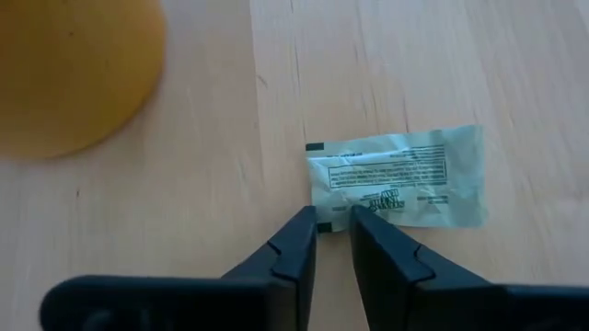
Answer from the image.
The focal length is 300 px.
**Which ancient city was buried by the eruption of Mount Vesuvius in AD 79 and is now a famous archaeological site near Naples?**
The city was Pompeii.

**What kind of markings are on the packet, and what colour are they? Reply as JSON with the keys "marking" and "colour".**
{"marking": "printed text", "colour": "black"}

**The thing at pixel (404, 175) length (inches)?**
2.4 inches.

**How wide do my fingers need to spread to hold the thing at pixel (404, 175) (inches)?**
1.3 inches.

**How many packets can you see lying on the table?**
There is one packet on the table.

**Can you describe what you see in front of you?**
A small pale packet with dark print lies on a light wooden surface, with a rounded yellow-orange object at the upper left and black gripper fingers at the bottom.

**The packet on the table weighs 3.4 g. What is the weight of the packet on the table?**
3.4 g

